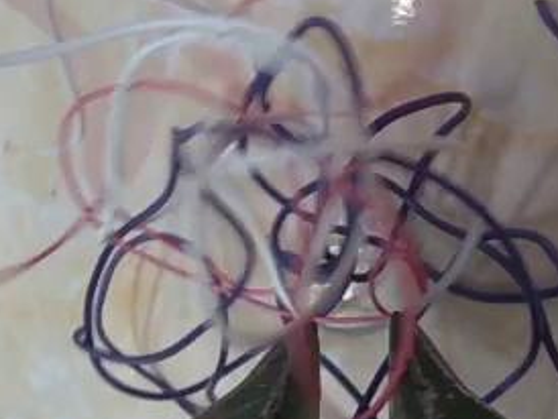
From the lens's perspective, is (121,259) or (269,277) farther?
(121,259)

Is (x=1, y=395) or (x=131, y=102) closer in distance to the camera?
(x=131, y=102)

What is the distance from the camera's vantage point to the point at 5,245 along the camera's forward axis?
24.9 cm

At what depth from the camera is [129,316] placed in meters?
0.219

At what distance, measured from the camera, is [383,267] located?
16.6 centimetres

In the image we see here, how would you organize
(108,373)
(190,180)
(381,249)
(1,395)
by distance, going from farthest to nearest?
1. (1,395)
2. (108,373)
3. (190,180)
4. (381,249)

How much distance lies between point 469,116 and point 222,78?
63 millimetres

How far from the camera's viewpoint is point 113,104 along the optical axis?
0.213 metres

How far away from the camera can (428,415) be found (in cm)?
9.5

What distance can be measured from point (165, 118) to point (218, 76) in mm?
20

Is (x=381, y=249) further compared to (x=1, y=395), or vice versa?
(x=1, y=395)

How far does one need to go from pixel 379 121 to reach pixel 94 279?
0.334 feet

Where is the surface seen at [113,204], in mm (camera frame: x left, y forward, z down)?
(43, 217, -1)

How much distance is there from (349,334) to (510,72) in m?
0.067

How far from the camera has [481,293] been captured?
153 millimetres

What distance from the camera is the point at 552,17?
139 millimetres

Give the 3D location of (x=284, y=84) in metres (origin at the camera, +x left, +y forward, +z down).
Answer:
(-0.001, 0.178, -0.027)

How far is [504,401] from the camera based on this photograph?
0.153 meters

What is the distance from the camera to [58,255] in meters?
0.234

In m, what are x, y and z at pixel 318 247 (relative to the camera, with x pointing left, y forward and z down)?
(-0.009, 0.175, 0.008)

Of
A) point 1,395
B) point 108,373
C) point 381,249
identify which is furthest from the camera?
point 1,395

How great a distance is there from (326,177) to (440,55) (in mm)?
37

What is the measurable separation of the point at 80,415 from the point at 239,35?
123 millimetres
